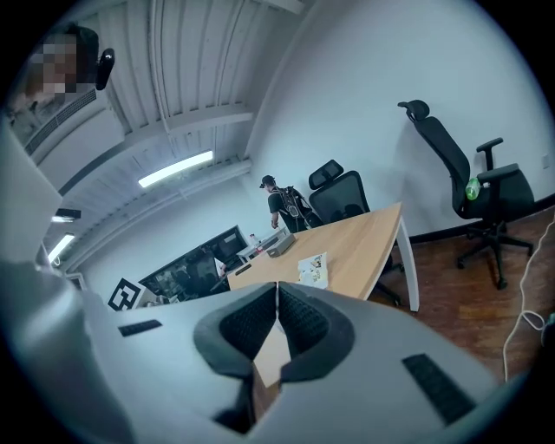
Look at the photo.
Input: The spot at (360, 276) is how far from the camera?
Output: 284mm
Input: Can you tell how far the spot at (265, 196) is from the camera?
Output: 3069mm
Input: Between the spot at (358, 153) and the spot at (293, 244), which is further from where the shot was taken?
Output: the spot at (358, 153)
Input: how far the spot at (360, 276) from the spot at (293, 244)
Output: 684mm
